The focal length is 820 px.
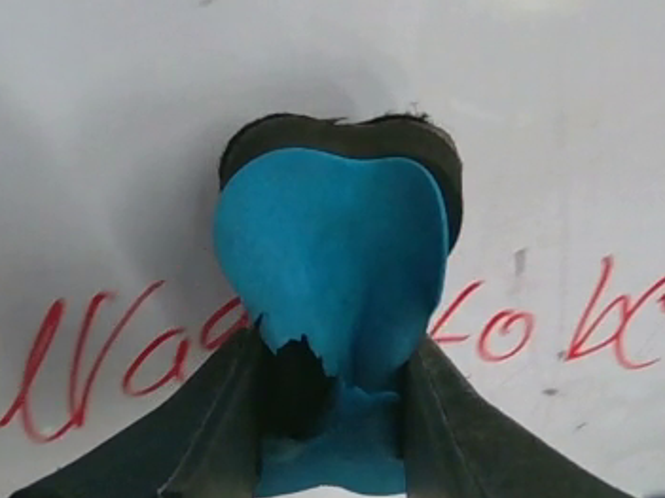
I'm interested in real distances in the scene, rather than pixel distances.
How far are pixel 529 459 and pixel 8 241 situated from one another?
3.86 inches

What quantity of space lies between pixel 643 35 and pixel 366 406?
8.4 cm

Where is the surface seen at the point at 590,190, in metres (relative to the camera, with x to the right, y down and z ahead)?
(0.053, -0.012, 0.166)

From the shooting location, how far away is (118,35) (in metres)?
0.123

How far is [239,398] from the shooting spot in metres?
0.111

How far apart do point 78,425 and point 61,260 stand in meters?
0.045

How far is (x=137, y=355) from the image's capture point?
166mm

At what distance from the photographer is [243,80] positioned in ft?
0.434

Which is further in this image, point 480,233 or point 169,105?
point 480,233

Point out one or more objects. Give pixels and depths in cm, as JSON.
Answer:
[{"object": "eraser", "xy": [332, 254], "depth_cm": 10.9}]

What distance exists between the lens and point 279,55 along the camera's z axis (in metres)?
0.131

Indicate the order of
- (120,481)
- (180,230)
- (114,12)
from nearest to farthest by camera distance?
(120,481) → (114,12) → (180,230)

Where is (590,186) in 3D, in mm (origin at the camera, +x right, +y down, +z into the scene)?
(53, -13, 165)

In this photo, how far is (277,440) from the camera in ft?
0.417

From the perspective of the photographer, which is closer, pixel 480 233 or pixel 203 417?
pixel 203 417

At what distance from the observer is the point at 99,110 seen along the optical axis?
5.13 inches

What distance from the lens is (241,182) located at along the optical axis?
11.2 centimetres

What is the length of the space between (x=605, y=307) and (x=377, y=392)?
0.301 feet
